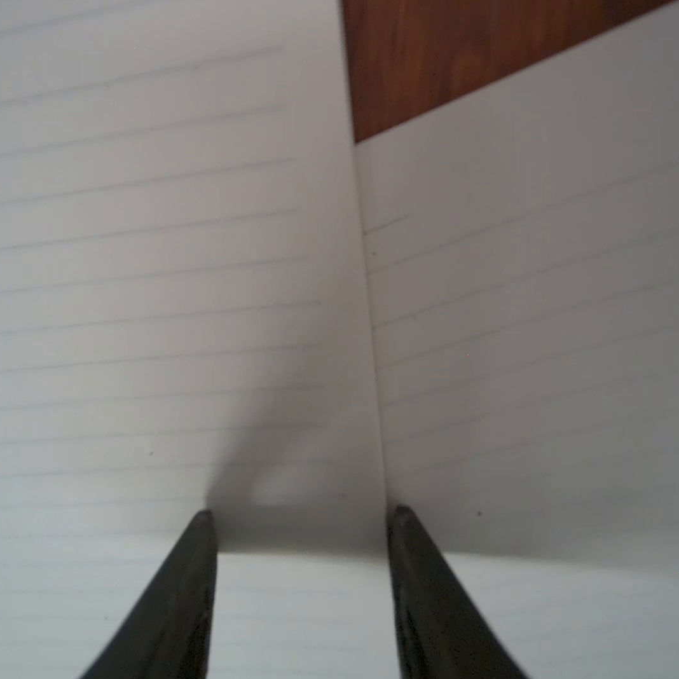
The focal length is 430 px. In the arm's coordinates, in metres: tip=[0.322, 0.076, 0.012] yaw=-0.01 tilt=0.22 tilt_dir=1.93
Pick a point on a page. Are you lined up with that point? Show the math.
Page: pixel (651, 229)
Spot straight below the gripper: (317, 536)
Error right in the picture ≈ 0.057 m
Error up in the picture ≈ 0.065 m
Picture right, in the arm's axes = (cos(yaw), sin(yaw)) = (cos(-0.01), sin(-0.01)) = (1.000, -0.010)
Picture up, in the arm's axes = (-sin(yaw), cos(yaw)) = (0.010, 1.000)
Move = error right * picture right + error up * picture up = 0.057 * (1.000, -0.010) + 0.065 * (0.010, 1.000) = (0.058, 0.064) m
New position = tip + move = (0.322, 0.076) + (0.058, 0.064) = (0.380, 0.140) m
Length of the move = sqrt(0.058^2 + 0.064^2) = 0.086 m
Lined up (within 0.02 m)? 0.086 >= 0.02, so no
